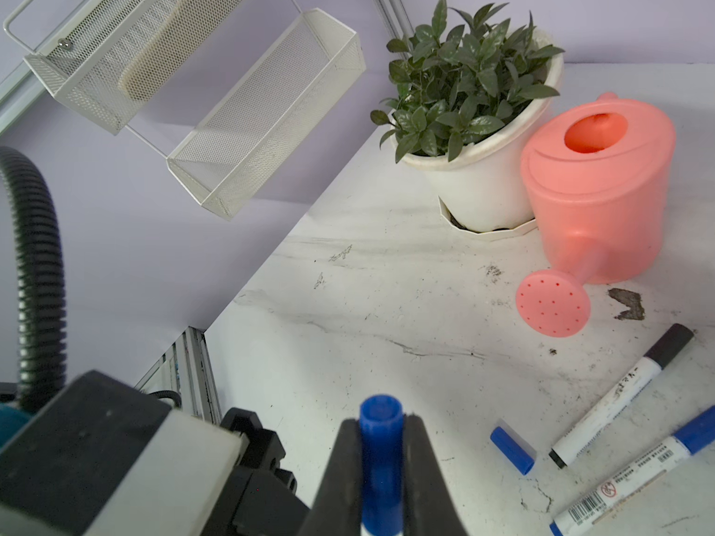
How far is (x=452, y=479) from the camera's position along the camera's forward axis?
11.09 inches

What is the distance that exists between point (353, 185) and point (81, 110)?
1.247ft

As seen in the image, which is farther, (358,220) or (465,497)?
(358,220)

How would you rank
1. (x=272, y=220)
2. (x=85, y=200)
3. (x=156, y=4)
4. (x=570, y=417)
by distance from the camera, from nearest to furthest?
(x=570, y=417) < (x=156, y=4) < (x=85, y=200) < (x=272, y=220)

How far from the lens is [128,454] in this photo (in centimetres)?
8.0

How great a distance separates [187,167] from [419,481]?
22.95 inches

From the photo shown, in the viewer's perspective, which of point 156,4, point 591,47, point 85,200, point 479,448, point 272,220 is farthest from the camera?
point 272,220

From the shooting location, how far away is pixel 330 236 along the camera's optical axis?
1.847 feet

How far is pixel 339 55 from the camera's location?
17.44 inches

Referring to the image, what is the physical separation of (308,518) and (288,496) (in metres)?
0.093

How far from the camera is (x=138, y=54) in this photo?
362 millimetres

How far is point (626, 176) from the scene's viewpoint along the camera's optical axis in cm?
19.2

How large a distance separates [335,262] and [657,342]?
0.399m

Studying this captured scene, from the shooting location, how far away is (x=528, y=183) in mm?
233

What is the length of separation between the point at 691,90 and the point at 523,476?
40.6 centimetres

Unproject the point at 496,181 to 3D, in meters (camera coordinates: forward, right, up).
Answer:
(0.285, 0.132, 0.077)

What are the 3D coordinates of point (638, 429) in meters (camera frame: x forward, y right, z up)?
(0.223, 0.208, -0.112)

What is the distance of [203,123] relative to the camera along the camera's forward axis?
0.523 metres

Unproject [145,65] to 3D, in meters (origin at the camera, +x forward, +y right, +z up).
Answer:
(0.372, -0.243, 0.219)

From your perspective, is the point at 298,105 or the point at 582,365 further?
the point at 298,105

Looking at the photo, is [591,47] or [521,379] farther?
[591,47]

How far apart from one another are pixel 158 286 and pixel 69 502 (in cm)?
63.8

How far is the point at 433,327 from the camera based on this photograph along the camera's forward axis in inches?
14.17
